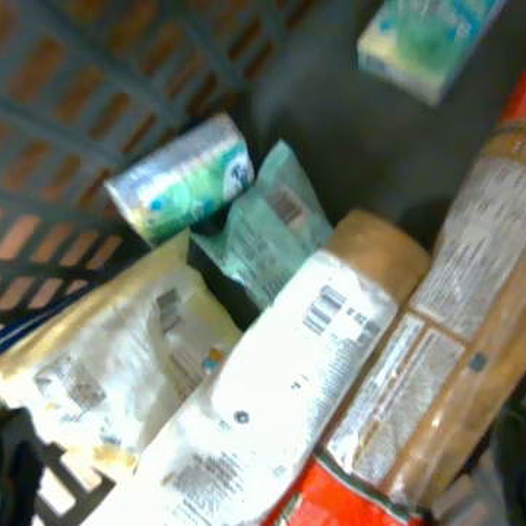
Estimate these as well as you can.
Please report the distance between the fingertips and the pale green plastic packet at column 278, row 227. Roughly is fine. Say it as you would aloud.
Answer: one hundred sixty-nine millimetres
